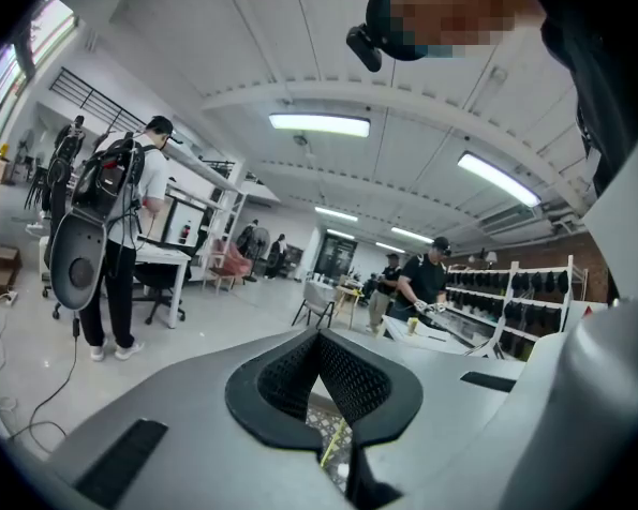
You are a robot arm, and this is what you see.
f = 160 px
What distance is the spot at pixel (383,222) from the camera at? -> 452.8 cm
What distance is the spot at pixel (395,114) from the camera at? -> 129.3 cm
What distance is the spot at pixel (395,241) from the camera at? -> 486.6 cm
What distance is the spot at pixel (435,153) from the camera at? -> 158.1 cm
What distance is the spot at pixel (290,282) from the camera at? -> 506.8 cm
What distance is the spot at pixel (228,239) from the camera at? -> 262.3 cm
